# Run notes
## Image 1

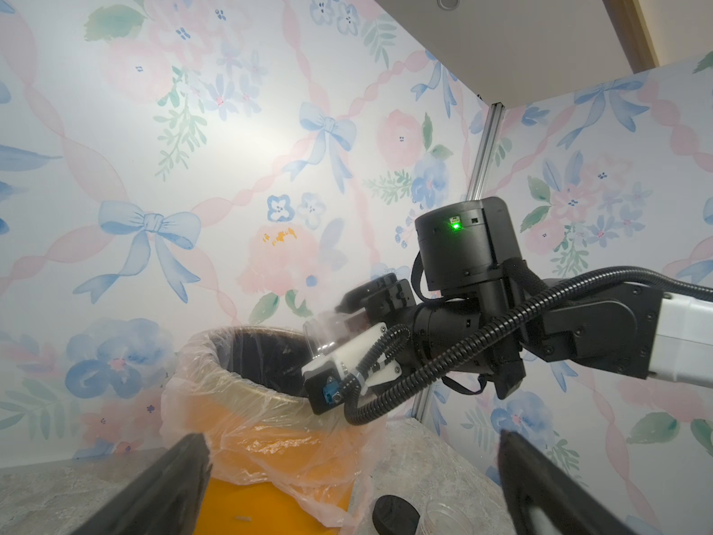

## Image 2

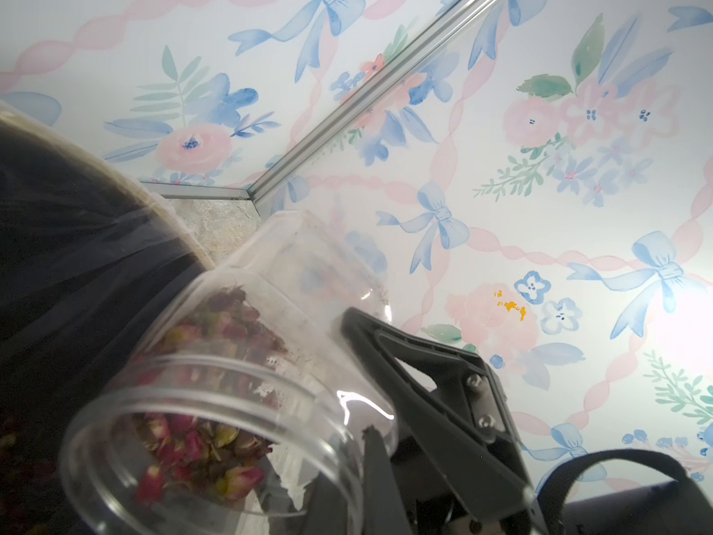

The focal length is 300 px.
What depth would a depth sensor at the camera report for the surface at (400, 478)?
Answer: It's about 119mm away.
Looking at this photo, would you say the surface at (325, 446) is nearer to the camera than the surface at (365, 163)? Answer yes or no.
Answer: Yes
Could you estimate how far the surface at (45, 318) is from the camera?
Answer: The camera is 204mm from the surface at (45, 318).
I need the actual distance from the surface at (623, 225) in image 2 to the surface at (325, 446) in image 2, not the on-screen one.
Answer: I'd say 689mm.
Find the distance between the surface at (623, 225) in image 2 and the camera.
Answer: I'd estimate 550mm.
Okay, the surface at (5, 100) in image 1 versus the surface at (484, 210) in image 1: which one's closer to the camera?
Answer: The surface at (484, 210) in image 1 is closer.
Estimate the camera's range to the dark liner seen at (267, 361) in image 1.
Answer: Around 473mm.
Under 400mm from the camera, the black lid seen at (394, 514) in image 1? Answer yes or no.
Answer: No
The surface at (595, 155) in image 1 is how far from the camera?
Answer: About 737mm from the camera.
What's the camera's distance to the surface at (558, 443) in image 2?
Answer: Somewhere near 649mm.
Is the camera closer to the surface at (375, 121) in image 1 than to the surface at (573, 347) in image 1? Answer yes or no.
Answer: No
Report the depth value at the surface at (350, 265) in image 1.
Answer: About 763mm.
